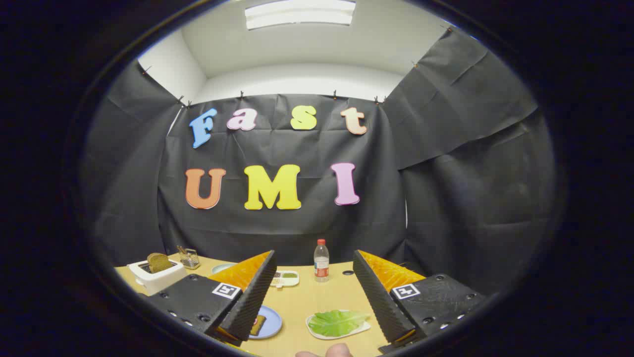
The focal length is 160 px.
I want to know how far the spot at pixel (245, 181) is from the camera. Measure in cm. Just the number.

92.3

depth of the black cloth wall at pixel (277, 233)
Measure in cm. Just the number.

87.9

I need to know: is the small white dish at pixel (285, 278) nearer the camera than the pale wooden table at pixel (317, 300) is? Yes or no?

No.

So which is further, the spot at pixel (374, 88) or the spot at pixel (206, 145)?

spot at pixel (374, 88)

